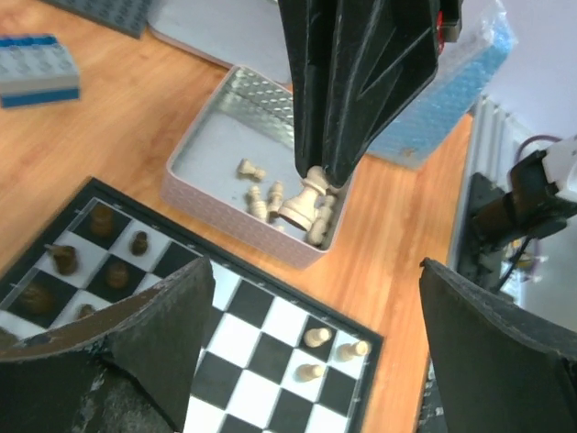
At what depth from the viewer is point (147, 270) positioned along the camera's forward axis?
0.341 m

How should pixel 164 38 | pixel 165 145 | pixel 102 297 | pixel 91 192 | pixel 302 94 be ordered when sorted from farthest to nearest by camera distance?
pixel 164 38, pixel 165 145, pixel 91 192, pixel 102 297, pixel 302 94

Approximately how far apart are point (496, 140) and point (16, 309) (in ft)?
2.338

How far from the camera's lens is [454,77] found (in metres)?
0.413

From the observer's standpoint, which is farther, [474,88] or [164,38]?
[164,38]

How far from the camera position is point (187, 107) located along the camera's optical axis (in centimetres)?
45.2

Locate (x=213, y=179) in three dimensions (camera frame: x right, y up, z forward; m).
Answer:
(-0.078, 0.039, 0.423)

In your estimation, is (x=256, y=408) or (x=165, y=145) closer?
(x=256, y=408)

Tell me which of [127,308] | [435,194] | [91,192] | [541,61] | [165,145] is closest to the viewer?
[127,308]

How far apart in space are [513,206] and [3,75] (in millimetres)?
551

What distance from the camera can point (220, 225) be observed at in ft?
1.297

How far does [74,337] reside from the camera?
7.9cm

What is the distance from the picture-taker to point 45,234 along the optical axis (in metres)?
0.324

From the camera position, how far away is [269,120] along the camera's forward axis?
1.594 feet

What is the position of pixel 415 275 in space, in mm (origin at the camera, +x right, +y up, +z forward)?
(156, -73, 477)

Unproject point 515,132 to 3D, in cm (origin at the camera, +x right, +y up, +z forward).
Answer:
(43.4, 16.0, 72.1)

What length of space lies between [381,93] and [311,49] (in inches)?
1.44

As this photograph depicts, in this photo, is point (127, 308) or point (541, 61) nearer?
point (127, 308)

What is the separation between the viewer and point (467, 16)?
16.48 inches

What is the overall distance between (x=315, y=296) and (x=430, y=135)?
0.831ft

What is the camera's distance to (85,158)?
1.258 ft

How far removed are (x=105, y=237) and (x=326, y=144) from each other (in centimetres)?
24.8

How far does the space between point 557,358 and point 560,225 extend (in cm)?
47.5
